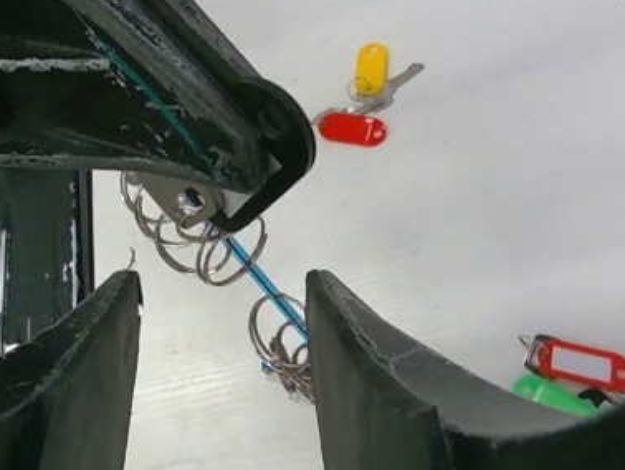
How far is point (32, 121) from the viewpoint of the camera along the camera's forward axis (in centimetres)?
14.3

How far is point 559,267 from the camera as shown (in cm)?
40.8

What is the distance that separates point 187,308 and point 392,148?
18.2cm

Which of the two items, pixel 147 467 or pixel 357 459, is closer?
pixel 357 459

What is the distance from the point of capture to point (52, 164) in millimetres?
138

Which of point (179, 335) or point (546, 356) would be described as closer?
point (546, 356)

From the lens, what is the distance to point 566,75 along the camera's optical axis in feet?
1.504

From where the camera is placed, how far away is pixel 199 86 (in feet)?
0.372

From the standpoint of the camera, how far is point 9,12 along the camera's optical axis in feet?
0.409

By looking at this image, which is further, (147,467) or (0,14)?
(147,467)

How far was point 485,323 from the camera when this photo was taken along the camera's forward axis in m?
0.403

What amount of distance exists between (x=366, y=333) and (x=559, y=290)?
12.91 inches

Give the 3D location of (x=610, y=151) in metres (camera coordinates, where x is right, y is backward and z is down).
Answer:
(0.187, -0.431, -0.053)

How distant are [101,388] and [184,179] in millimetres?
47

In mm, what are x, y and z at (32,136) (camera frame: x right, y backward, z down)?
(-65, -142, -23)

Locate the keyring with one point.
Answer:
(260, 280)

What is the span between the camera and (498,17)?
0.488 m
